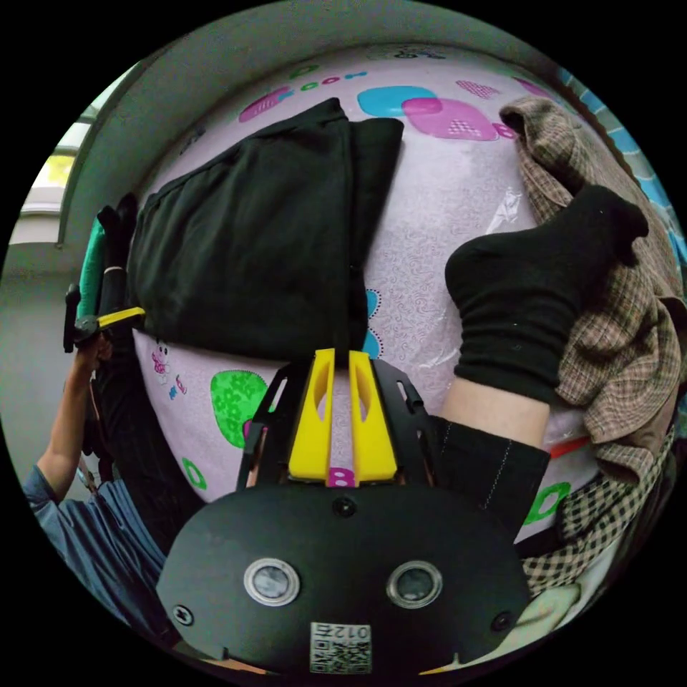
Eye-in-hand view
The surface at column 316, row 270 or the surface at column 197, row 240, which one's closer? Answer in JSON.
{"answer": "surface at column 316, row 270"}
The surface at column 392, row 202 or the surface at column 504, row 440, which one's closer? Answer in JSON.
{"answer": "surface at column 504, row 440"}
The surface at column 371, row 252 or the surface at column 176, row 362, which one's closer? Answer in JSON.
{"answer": "surface at column 371, row 252"}
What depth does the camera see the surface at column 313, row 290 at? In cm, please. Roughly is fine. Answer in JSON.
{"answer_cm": 17}
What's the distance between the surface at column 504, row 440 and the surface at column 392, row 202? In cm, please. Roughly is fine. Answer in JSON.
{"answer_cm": 23}
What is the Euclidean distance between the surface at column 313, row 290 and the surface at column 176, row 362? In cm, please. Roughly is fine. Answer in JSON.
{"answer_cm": 33}
